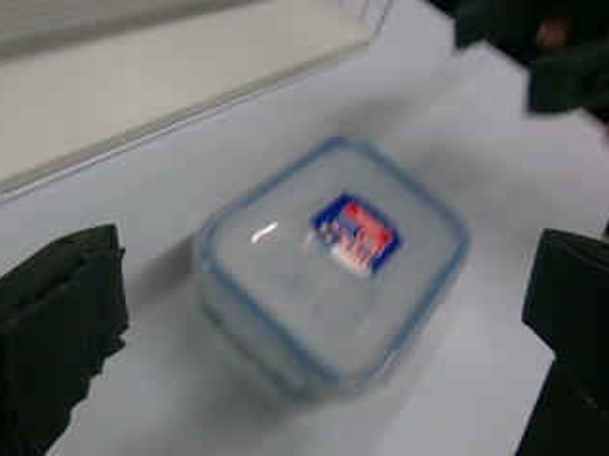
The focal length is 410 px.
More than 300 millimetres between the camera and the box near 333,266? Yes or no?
no
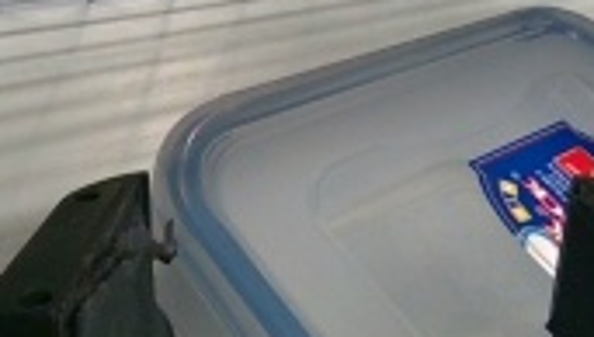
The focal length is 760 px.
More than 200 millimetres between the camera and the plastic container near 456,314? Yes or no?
no
